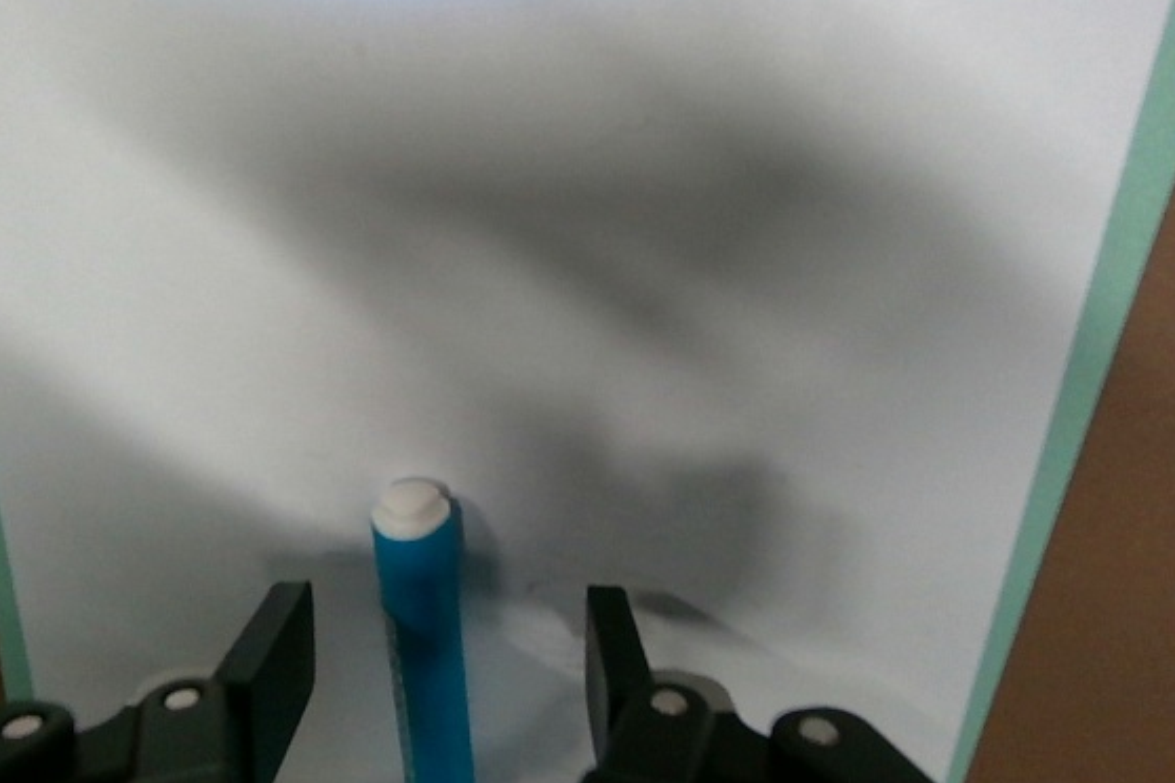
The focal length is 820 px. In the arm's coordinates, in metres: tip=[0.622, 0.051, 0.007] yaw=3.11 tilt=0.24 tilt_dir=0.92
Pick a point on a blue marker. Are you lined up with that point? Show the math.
Blue marker: pixel (415, 520)
Going straight down, the gripper lands at: (454, 630)
Offset right in the image ~ -0.006 m
Offset up in the image ~ 0.027 m
Image right, in the arm's axes = (cos(yaw), sin(yaw)) = (cos(3.11), sin(3.11)) = (-1.000, 0.032)
Image up, in the arm's axes = (-sin(yaw), cos(yaw)) = (-0.032, -1.000)
Move = offset right * image right + offset up * image up = -0.006 * (-1.000, 0.032) + 0.027 * (-0.032, -1.000) = (0.005, -0.027) m
New position = tip + move = (0.622, 0.051) + (0.005, -0.027) = (0.627, 0.024) m
Distance to move = sqrt(0.005**2 + (-0.027)**2) = 0.027 m
Lined up (within 0.02 m)? 0.027 >= 0.02, so no
